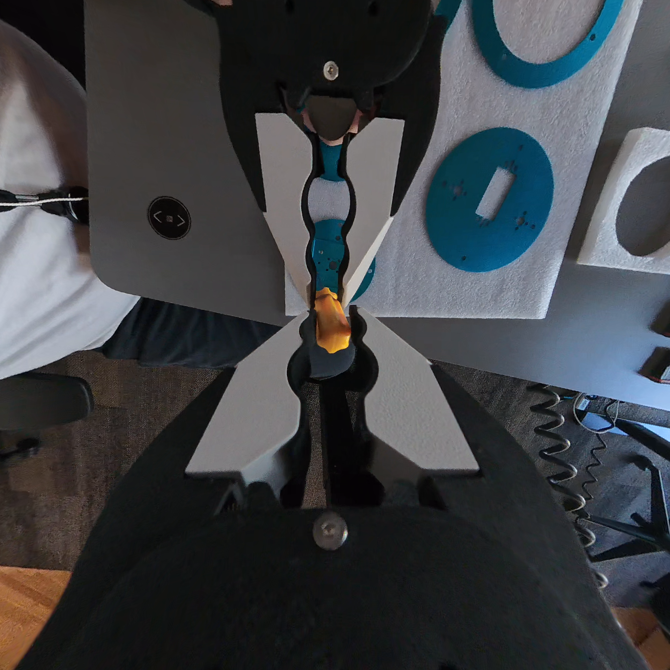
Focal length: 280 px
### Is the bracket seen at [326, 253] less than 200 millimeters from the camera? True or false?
False

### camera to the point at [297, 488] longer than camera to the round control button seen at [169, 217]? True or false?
True

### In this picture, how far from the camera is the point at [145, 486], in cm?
I'd say 6.1 centimeters.

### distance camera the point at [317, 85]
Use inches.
Somewhere near 4.5 inches.

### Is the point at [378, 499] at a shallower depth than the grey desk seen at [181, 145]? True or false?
False

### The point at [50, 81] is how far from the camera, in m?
It's roughly 0.239 meters from the lens.

